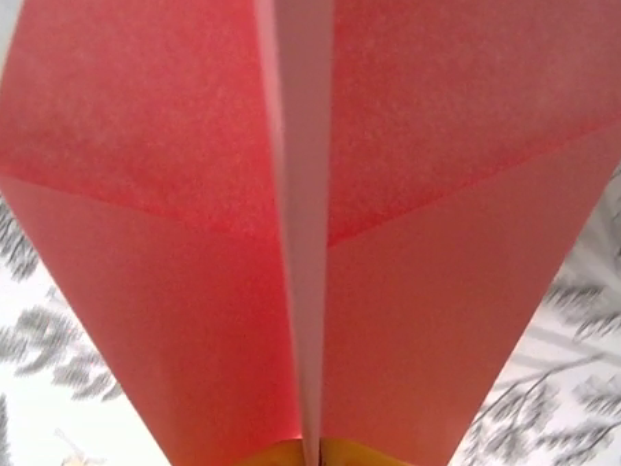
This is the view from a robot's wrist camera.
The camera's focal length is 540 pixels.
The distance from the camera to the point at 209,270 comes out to 8.6 centimetres.
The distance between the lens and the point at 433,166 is 8.3 centimetres.
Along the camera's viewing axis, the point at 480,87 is 8.2 centimetres out.
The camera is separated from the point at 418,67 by 8.1 centimetres.
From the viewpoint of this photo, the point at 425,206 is 8.4 centimetres away.
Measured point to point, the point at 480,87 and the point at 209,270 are 5.1 centimetres apart.
